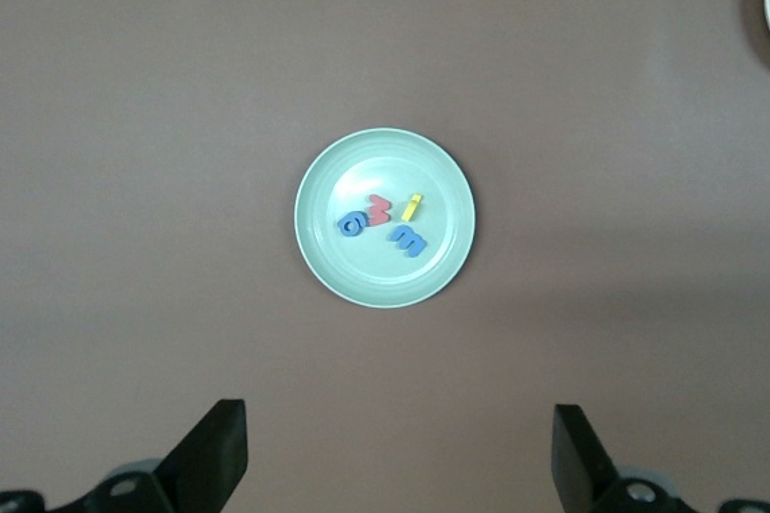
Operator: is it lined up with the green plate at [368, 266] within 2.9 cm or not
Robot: no
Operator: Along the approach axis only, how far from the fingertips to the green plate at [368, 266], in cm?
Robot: Ignoring sideways offset, the green plate at [368, 266] is ahead of the fingertips along the tool axis by 43.5 cm.
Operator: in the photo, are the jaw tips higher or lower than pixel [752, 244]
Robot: In the photo, the jaw tips appear lower than pixel [752, 244].
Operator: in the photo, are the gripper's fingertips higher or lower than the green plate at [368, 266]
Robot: In the photo, the gripper's fingertips appear lower than the green plate at [368, 266].
